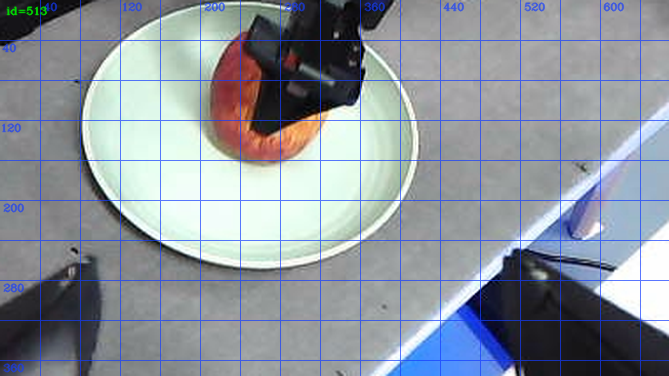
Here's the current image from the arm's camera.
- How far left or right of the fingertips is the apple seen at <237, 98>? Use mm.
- Something like 36mm left.
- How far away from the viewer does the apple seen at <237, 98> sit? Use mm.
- Roughly 442mm from the viewpoint.
